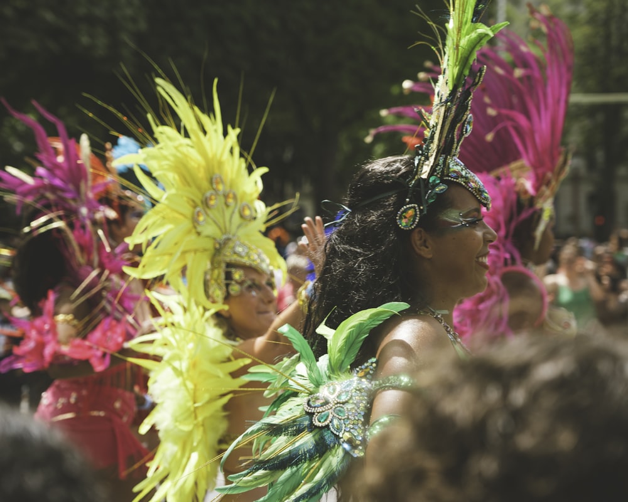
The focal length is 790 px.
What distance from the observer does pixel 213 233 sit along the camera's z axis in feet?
11.6

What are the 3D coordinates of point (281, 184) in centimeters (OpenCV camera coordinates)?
(-88, -180, 2152)

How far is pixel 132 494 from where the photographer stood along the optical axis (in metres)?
4.09

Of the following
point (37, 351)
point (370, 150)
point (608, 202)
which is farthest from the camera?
point (608, 202)

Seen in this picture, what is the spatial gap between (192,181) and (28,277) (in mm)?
1701

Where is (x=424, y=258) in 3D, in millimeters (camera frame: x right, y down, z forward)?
(293, 19, 2096)

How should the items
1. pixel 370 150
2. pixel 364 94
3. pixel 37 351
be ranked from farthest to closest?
pixel 370 150 → pixel 364 94 → pixel 37 351

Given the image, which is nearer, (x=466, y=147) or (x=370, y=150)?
(x=466, y=147)

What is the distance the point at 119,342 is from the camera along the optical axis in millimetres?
4258

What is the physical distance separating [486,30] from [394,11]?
14494 mm

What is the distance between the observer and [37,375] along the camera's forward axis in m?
5.93

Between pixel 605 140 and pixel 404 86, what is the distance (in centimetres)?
2785

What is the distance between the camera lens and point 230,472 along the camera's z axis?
323 cm

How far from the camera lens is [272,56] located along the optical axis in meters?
13.0

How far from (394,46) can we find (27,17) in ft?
28.0

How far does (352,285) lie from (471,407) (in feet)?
4.08

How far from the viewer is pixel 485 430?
840 millimetres

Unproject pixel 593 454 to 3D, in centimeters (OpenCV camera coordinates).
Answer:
(28, 20, 79)

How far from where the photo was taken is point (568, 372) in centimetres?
83

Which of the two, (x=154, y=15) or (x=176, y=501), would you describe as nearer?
(x=176, y=501)

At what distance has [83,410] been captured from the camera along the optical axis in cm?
429

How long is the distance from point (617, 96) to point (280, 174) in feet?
38.0
